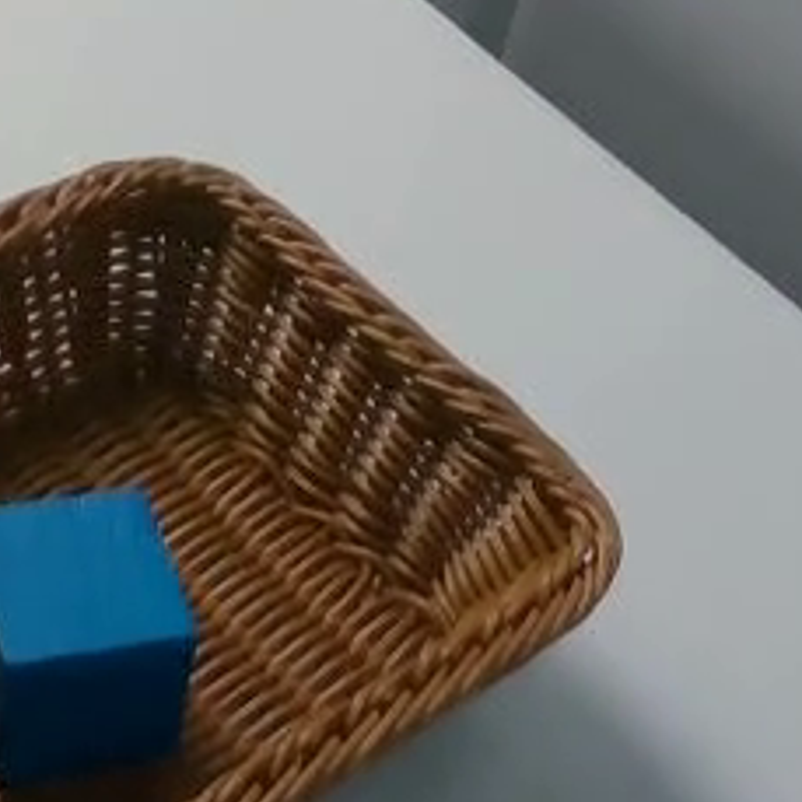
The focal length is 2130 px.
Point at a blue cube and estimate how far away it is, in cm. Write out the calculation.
Location: (71, 632)
Edge pixels: (54, 494), (96, 775)
Size in pixels = √((96 - 54)² + (775 - 494)²) = 284 px
Real size ≈ 7.4 cm
Depth = focal length × real size / size in pixels = 2130 × 7.4 / 284 = 55.5 cm
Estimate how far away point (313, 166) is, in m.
0.732
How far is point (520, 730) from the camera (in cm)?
58.9
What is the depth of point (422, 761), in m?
0.579
